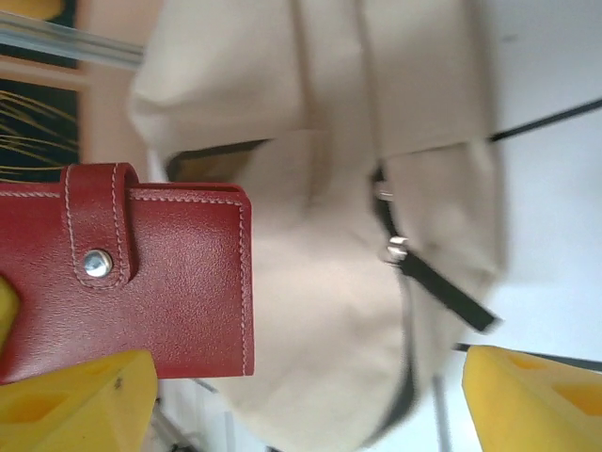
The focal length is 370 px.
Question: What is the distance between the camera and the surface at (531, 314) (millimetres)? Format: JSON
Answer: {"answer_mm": 161}

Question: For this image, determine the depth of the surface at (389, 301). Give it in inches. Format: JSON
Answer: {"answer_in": 7}

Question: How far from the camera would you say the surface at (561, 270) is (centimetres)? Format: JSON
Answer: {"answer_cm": 15}

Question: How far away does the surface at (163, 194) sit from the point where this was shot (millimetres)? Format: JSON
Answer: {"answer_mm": 124}

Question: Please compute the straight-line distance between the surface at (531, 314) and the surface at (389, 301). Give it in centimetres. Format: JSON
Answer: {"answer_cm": 6}

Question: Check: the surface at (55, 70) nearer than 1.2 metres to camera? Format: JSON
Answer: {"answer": true}

